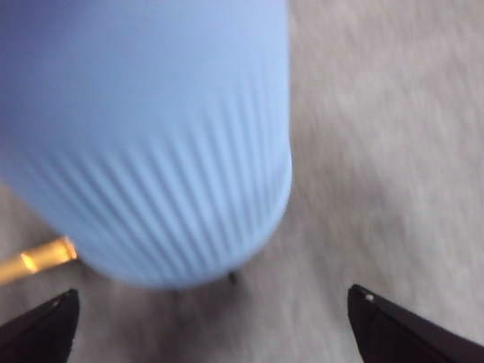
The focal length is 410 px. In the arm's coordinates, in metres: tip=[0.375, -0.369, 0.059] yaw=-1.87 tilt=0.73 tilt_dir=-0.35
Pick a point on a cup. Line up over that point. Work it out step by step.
Cup: pixel (127, 136)
Spot straight below the gripper: (210, 316)
Error right in the picture ≈ -0.018 m
Error up in the picture ≈ 0.015 m
Picture right, in the arm's axes = (cos(yaw), sin(yaw)) = (cos(-1.87), sin(-1.87)) = (-0.295, -0.956)
Picture up, in the arm's axes = (-sin(yaw), cos(yaw)) = (0.956, -0.295)
Move = error right × picture right + error up × picture up = -0.018 × (-0.295, -0.956) + 0.015 × (0.956, -0.295) = (0.020, 0.013) m
Target = tip + move = (0.375, -0.369) + (0.020, 0.013) = (0.395, -0.356) m
Length of the move = √(0.020² + 0.013²) = 0.024 m
Lined up already (within 0.02 m)? 0.024 ≥ 0.02, so no
